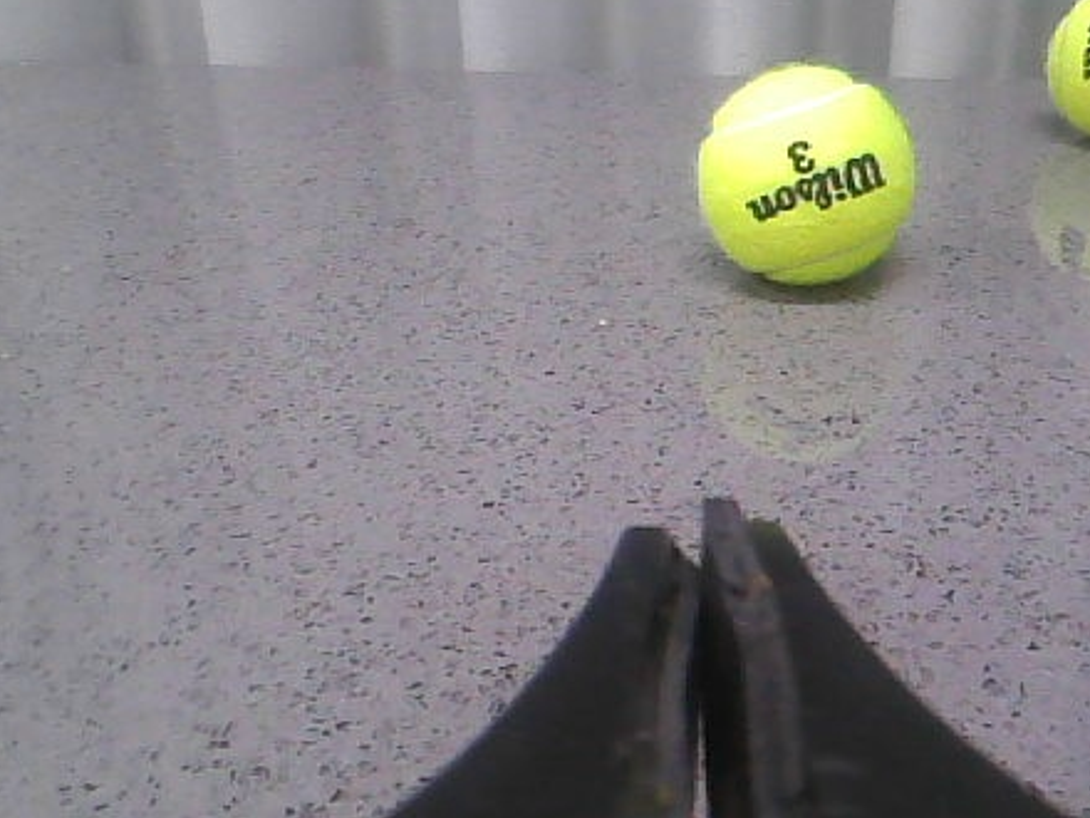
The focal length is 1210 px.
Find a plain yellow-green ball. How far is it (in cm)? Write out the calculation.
Location: (806, 154)
Opposite edges: (807, 65), (807, 283)
Size in pixels = 283 - 65 = 218 px
Actual size: about 6.6 cm
Depth = focal length * actual size / size in pixels = 1210 * 6.6 / 218 = 36.6 cm
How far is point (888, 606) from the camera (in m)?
0.241
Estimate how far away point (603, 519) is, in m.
0.270
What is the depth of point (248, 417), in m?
0.314
